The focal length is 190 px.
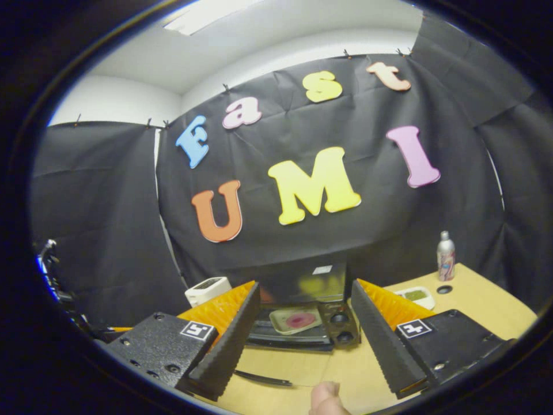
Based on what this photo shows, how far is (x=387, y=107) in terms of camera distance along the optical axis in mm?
661

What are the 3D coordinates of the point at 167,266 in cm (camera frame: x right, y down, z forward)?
(-60.2, 34.7, 83.8)

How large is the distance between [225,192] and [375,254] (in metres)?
0.766

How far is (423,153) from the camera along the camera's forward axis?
0.586 meters

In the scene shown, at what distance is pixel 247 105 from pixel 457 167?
1.173 meters

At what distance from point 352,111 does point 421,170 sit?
1.491ft

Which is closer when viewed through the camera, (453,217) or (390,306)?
(390,306)

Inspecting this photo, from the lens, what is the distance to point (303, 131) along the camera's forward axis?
81.9cm

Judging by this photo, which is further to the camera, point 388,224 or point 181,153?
point 181,153

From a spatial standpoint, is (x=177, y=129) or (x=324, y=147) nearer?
(x=324, y=147)

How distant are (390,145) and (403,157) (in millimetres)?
84

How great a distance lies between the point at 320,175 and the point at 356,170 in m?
0.160

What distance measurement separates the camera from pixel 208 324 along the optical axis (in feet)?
0.265

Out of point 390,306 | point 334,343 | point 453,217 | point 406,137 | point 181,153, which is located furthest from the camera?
point 181,153

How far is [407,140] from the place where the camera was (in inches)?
24.40

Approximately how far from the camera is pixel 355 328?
280 millimetres

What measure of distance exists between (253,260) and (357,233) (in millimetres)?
489

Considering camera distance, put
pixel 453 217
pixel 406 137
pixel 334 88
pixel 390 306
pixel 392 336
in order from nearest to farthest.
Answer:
1. pixel 392 336
2. pixel 390 306
3. pixel 453 217
4. pixel 406 137
5. pixel 334 88

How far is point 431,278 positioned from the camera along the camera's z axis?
45.0 centimetres

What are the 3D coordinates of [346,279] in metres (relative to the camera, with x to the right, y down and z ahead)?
(0.166, 0.200, 0.401)

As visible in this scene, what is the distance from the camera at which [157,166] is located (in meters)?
1.109

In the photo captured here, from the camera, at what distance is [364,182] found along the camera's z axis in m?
0.701

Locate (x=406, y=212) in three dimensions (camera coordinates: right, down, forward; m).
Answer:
(0.517, 0.020, 0.616)
